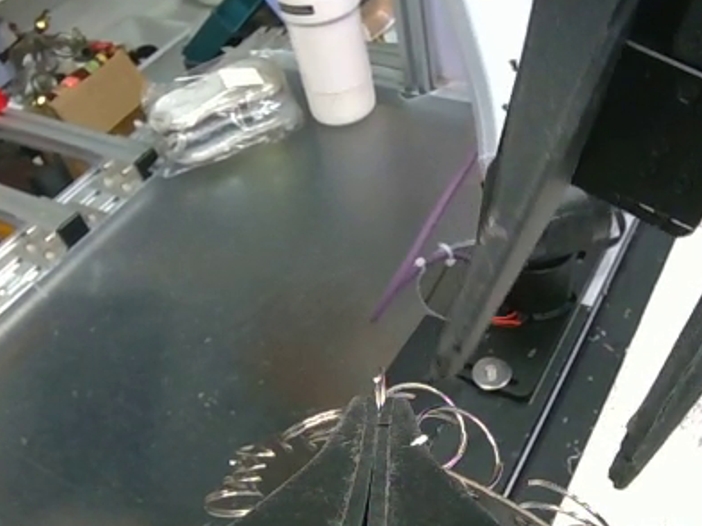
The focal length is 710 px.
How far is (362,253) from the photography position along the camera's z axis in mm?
663

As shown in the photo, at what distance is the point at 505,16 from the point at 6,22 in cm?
202.5

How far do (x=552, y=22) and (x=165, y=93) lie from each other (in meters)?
0.732

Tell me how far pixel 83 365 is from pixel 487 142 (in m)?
0.397

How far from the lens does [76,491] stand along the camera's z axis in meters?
0.534

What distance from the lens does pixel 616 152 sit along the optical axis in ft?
0.606

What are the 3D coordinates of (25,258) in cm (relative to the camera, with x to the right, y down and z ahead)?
(-32.9, -0.3, 74.5)

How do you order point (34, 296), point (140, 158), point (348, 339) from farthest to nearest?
point (140, 158) → point (34, 296) → point (348, 339)

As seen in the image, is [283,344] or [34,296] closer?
[283,344]

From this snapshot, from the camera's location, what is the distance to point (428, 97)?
2.717 ft

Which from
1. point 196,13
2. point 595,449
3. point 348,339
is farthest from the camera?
point 196,13

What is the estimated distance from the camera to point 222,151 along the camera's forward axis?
2.610 ft

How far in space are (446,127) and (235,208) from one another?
0.803ft

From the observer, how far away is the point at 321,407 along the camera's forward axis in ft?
1.790

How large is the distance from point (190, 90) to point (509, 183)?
0.703 m

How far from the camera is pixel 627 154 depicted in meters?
0.183

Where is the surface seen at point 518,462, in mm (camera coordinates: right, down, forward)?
(119, 142, 482)

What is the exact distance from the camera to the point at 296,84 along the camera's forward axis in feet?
2.871

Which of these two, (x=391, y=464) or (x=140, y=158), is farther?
(x=140, y=158)

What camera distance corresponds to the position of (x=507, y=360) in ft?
1.761

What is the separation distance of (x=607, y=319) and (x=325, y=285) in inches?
9.77

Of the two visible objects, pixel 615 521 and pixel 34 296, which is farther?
pixel 34 296

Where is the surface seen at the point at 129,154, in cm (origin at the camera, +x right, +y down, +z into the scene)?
(-24.3, -11.8, 81.1)
